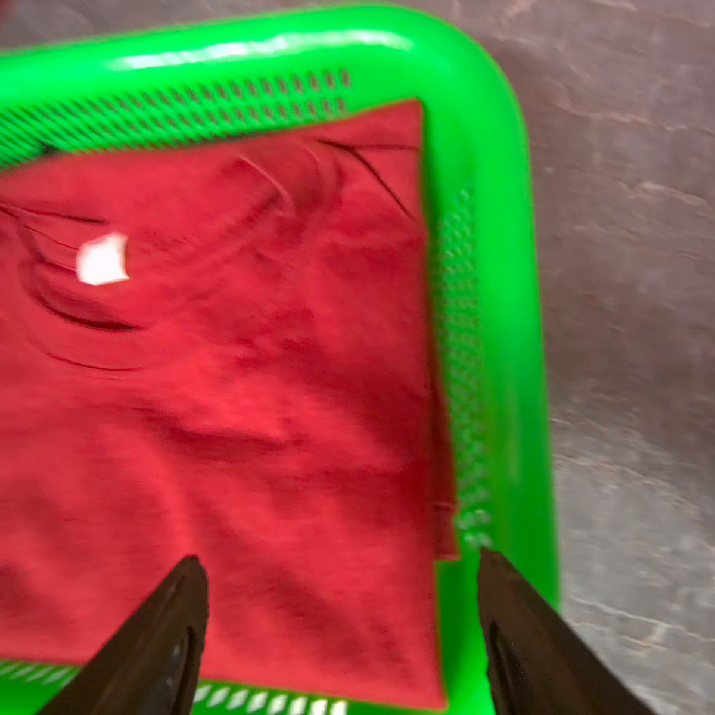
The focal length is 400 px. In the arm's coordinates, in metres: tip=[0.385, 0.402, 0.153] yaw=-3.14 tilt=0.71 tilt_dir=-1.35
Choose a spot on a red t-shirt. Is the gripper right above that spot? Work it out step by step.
Red t-shirt: at (173, 432)
Spot straight below the gripper: (369, 526)
Error right in the picture ≈ -0.095 m
Error up in the picture ≈ 0.036 m
Picture right, in the arm's axes = (cos(yaw), sin(yaw)) = (cos(-3.14), sin(-3.14)) = (-1.000, -0.002)
Picture up, in the arm's axes = (-sin(yaw), cos(yaw)) = (0.002, -1.000)
Move = error right × picture right + error up × picture up = -0.095 × (-1.000, -0.002) + 0.036 × (0.002, -1.000) = (0.095, -0.036) m
New position = tip + move = (0.385, 0.402) + (0.095, -0.036) = (0.480, 0.366) m
Length of the move = √(0.095² + (-0.036)²) = 0.102 m
Lined up (within 0.02 m)? 0.102 ≥ 0.02, so no
